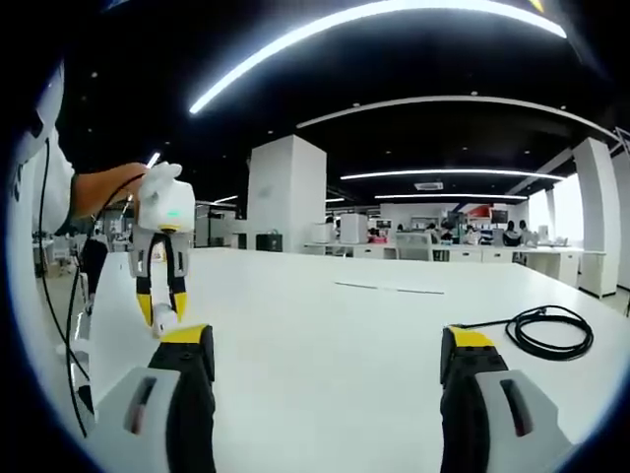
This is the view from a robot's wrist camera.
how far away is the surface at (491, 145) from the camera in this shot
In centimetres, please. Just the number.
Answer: 279.4
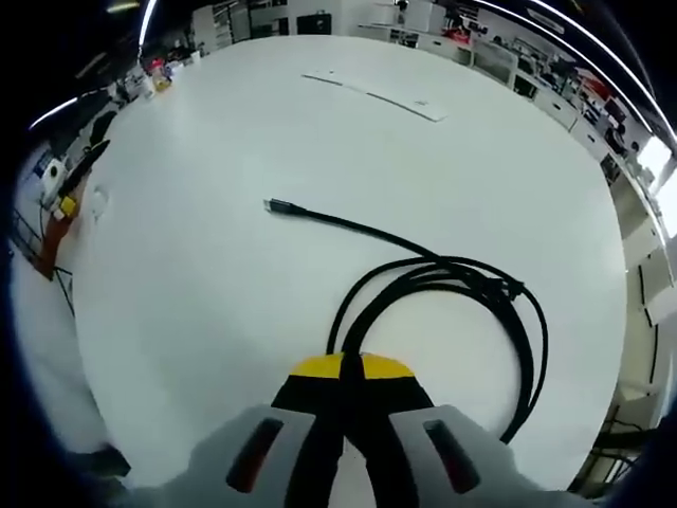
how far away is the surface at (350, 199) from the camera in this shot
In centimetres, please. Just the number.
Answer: 18.4
